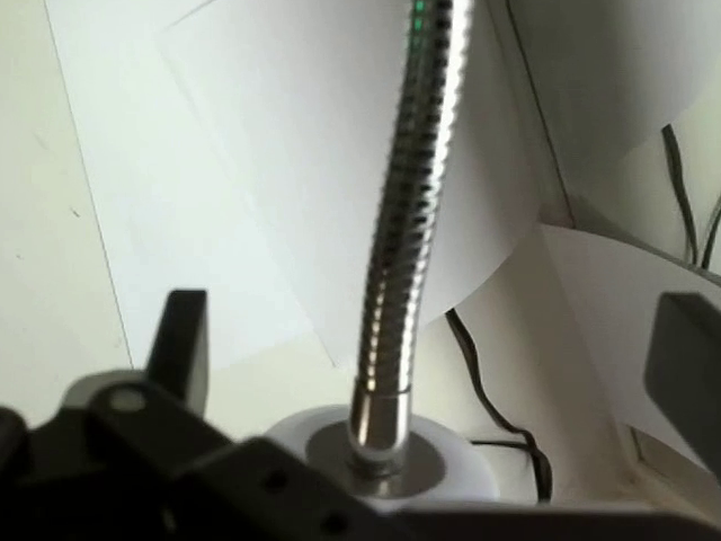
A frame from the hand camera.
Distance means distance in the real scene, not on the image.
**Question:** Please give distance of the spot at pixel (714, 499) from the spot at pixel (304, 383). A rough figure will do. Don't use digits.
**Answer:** four hundred five millimetres

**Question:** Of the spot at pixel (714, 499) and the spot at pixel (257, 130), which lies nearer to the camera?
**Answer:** the spot at pixel (257, 130)

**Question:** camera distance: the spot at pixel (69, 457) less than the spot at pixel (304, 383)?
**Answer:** yes

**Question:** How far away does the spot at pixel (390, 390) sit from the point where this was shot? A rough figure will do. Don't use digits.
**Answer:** one hundred seventy-three millimetres

